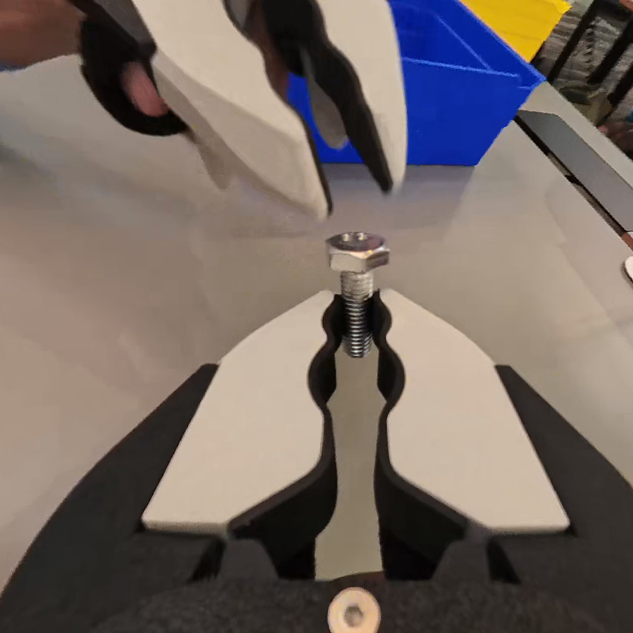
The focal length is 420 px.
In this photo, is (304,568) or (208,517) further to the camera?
(304,568)

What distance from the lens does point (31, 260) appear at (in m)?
0.268

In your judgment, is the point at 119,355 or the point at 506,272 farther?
the point at 506,272

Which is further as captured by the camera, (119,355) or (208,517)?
(119,355)

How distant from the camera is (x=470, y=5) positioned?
579 millimetres

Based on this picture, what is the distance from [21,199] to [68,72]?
16.6 cm

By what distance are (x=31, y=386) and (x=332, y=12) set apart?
21.3cm

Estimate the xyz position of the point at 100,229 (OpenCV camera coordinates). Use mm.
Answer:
(-138, -56, 294)

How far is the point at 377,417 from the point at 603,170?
52.6 cm

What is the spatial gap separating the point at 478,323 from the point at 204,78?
0.263 metres

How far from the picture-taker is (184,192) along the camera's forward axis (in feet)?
1.090

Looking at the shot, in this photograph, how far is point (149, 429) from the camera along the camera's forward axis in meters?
0.082

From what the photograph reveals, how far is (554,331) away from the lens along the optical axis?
32.5cm

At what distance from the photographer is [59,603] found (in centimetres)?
5.7

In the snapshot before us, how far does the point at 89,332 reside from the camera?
0.810 feet

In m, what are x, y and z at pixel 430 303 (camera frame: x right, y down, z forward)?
(0.090, -0.009, 0.315)

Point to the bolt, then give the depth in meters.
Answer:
[356,286], 0.119 meters

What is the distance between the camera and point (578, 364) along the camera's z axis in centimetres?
30.7
